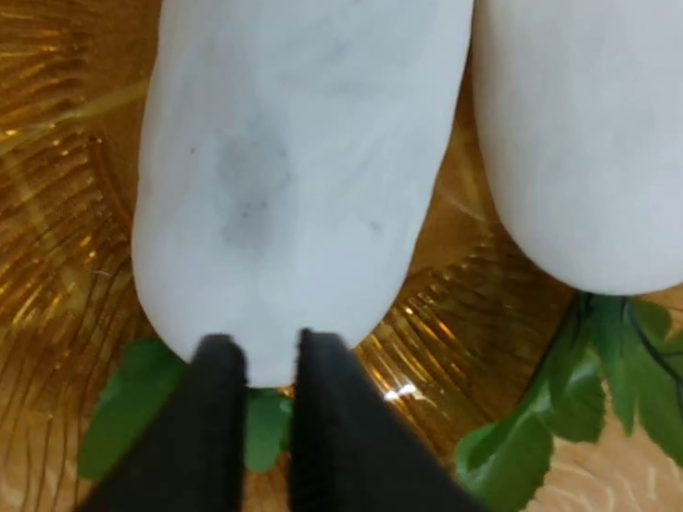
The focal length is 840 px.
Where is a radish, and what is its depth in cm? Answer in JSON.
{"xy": [317, 21], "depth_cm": 12.8}
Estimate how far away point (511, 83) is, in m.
0.15
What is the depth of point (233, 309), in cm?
13.8
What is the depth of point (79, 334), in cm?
18.8
